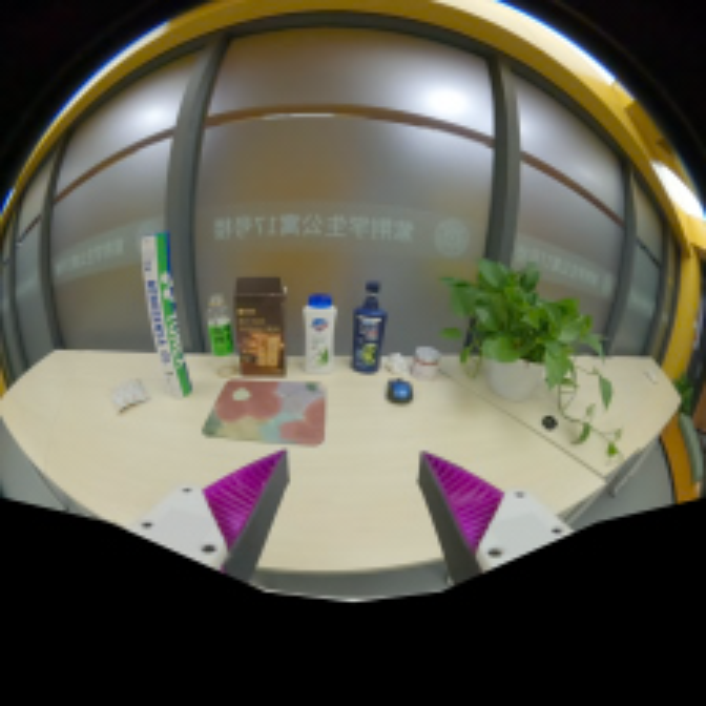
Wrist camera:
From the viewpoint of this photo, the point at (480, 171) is 26.0 inches away.
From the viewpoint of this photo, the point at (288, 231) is 28.4 inches away.
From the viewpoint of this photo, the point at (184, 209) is 23.4 inches away.
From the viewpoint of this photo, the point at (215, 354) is 25.1 inches away.
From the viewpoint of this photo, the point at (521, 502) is 3.2 inches away.
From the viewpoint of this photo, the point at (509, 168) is 23.1 inches away.
